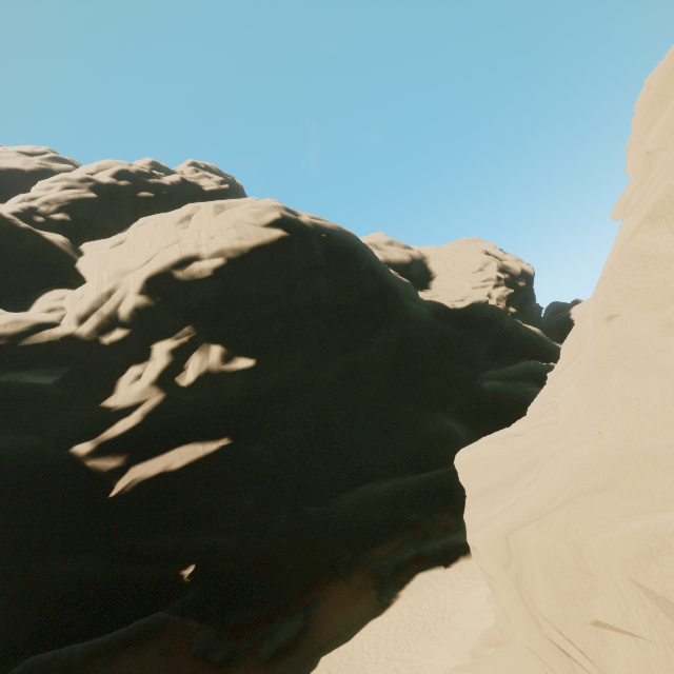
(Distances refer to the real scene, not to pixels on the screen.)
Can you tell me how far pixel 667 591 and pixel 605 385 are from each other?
381cm

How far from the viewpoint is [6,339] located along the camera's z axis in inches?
965

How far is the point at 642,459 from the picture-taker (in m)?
5.49

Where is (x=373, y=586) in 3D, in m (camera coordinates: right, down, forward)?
(2.57, 17.59, 23.80)

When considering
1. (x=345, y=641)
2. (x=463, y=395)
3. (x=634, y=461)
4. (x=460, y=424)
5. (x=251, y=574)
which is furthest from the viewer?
(x=463, y=395)

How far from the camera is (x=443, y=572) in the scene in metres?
23.5

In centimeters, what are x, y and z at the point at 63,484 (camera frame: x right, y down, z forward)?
(-1610, 872, 1986)

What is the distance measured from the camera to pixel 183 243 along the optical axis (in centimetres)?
2984

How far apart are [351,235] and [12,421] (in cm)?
3495

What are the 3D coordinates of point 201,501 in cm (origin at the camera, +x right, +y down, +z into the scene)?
(-962, 1171, 2395)

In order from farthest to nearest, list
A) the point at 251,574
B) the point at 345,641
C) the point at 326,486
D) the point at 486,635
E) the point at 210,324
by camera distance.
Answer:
the point at 210,324 → the point at 326,486 → the point at 251,574 → the point at 345,641 → the point at 486,635

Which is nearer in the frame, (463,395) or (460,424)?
(460,424)

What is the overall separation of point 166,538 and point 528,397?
33902mm

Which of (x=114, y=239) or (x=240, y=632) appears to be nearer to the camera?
(x=240, y=632)

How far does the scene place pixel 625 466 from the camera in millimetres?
5734

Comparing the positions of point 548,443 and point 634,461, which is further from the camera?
point 548,443

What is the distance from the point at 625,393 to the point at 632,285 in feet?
7.37

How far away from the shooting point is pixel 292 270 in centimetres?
3378

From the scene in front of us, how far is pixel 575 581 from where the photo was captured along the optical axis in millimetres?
5531

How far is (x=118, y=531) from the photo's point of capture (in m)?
20.3

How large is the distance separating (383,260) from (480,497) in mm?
62220

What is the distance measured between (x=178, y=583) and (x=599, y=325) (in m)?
22.7

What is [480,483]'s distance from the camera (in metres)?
12.3
